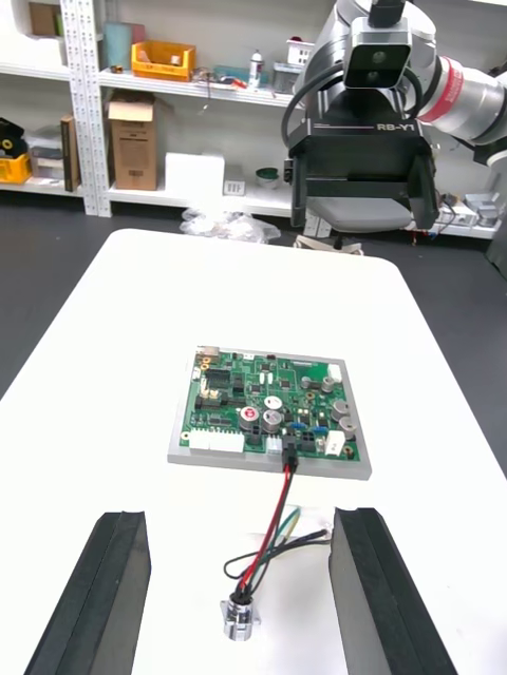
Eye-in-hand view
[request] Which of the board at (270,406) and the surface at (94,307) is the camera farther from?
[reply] the surface at (94,307)
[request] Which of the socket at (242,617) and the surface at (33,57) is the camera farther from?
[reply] the surface at (33,57)
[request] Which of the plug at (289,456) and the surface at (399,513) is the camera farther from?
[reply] the surface at (399,513)
